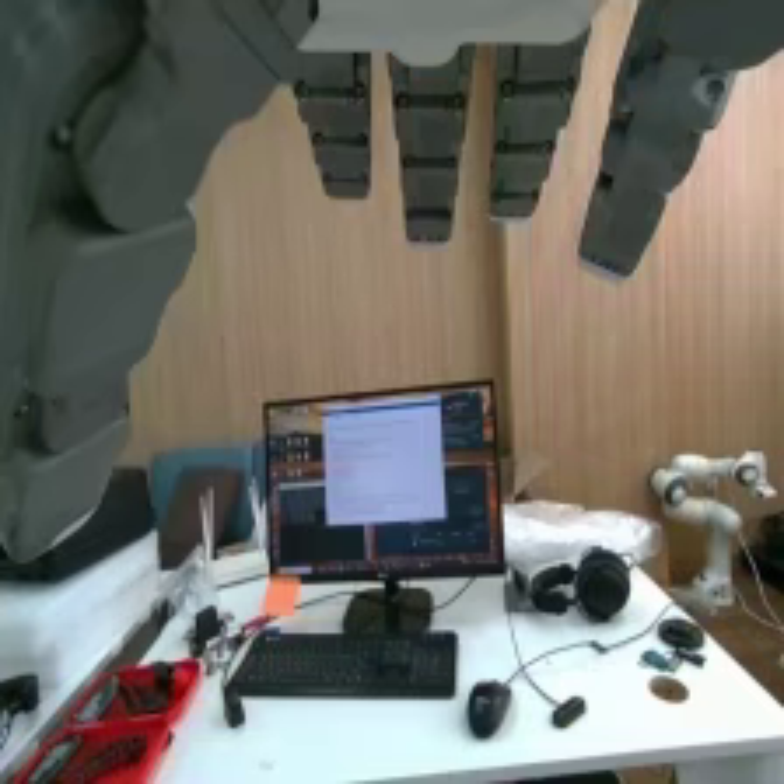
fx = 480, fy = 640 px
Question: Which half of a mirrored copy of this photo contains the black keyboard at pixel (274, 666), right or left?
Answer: right

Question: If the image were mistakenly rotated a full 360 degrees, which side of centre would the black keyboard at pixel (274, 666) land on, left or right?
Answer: left

